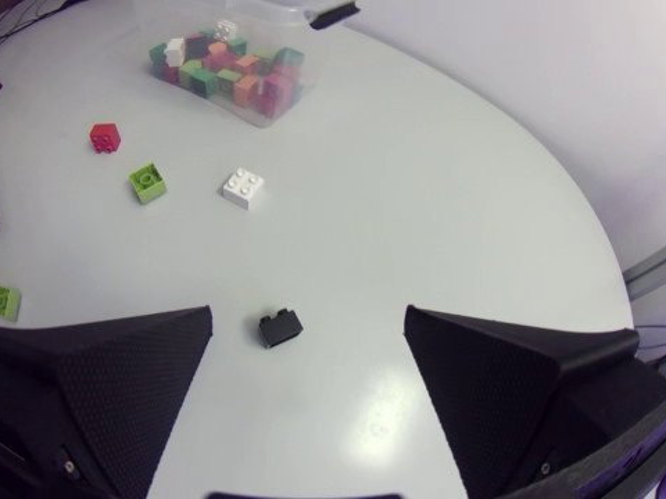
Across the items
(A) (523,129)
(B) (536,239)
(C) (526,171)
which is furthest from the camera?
(A) (523,129)

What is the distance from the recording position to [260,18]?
0.21 m

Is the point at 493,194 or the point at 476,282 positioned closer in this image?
the point at 476,282

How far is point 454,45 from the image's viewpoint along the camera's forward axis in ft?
1.69

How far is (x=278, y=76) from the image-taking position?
295 millimetres

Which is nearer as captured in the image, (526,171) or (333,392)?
(333,392)

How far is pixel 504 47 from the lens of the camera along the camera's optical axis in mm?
465

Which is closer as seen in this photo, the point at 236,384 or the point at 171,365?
the point at 171,365

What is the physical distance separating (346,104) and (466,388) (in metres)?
0.44

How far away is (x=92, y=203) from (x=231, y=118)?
206 millimetres

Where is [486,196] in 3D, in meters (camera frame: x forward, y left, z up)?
(0.419, -0.225, 0.075)

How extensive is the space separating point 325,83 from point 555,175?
1.597ft

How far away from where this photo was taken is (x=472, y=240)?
375 mm

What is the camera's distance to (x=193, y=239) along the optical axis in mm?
291

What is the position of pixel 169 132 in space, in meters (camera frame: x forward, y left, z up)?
(0.338, 0.203, 0.146)

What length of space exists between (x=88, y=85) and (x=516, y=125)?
0.82 meters

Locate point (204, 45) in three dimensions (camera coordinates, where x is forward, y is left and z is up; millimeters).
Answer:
(283, 143, 233)

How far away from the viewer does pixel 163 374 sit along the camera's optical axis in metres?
0.07

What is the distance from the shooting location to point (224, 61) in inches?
11.68

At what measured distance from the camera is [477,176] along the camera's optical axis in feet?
1.42

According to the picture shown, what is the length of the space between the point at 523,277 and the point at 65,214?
1.889 feet

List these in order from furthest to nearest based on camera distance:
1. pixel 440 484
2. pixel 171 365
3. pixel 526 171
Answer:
pixel 526 171
pixel 440 484
pixel 171 365

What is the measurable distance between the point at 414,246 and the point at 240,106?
0.27m
